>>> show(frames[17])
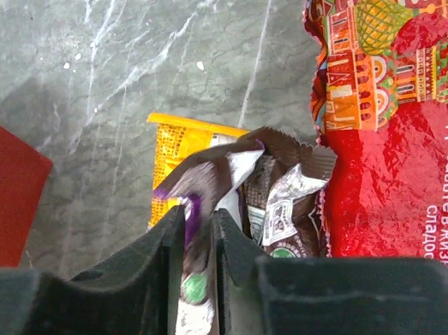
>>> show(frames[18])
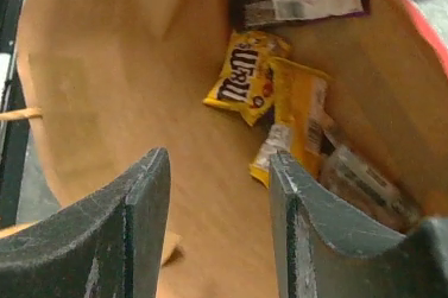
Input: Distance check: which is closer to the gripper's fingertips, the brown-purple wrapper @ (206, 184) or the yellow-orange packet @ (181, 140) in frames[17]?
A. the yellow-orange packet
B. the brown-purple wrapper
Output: B. the brown-purple wrapper
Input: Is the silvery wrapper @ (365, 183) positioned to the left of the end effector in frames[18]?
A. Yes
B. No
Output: B. No
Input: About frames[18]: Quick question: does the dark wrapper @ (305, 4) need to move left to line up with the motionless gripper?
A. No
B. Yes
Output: B. Yes
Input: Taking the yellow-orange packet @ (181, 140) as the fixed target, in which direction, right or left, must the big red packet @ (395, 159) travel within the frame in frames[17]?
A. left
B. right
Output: A. left
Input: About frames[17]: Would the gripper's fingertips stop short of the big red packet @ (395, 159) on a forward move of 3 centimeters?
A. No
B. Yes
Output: A. No
